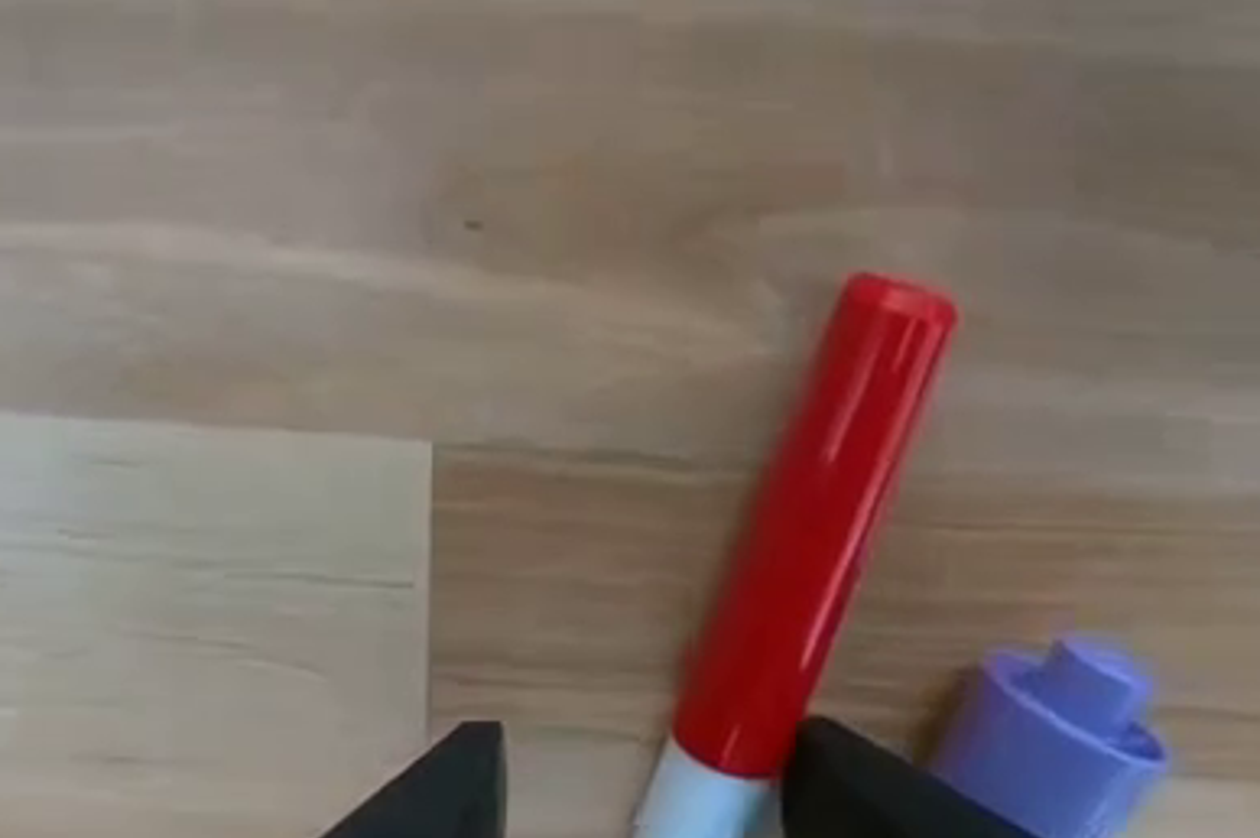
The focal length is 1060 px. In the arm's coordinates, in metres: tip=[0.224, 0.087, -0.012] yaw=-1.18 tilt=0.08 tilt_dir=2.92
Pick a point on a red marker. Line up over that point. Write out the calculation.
Red marker: at (764, 647)
Spot straight below the gripper: (659, 758)
Offset right in the image ≈ 0.009 m
Offset up in the image ≈ 0.015 m
Image right, in the arm's axes = (cos(yaw), sin(yaw)) = (cos(-1.18), sin(-1.18)) = (0.381, -0.925)
Image up, in the arm's axes = (-sin(yaw), cos(yaw)) = (0.925, 0.381)
Move = offset right × image right + offset up × image up = 0.009 × (0.381, -0.925) + 0.015 × (0.925, 0.381) = (0.017, -0.003) m
Target = tip + move = (0.224, 0.087) + (0.017, -0.003) = (0.241, 0.084) m
Distance to move = √(0.017² + (-0.003)²) = 0.017 m
Lined up to begin with (within 0.02 m)? 0.017 < 0.02, so yes
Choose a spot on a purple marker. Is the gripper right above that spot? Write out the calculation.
Purple marker: at (1050, 751)
Spot straight below the gripper: (659, 758)
Offset right in the image ≈ 0.037 m
Offset up in the image ≈ 0.006 m
Image right, in the arm's axes = (cos(yaw), sin(yaw)) = (cos(-1.18), sin(-1.18)) = (0.381, -0.925)
Image up, in the arm's axes = (-sin(yaw), cos(yaw)) = (0.925, 0.381)
Move = offset right × image right + offset up × image up = 0.037 × (0.381, -0.925) + 0.006 × (0.925, 0.381) = (0.020, -0.032) m
Target = tip + move = (0.224, 0.087) + (0.020, -0.032) = (0.244, 0.055) m
Distance to move = √(0.020² + (-0.032)²) = 0.038 m
Lined up (within 0.02 m)? 0.038 ≥ 0.02, so no
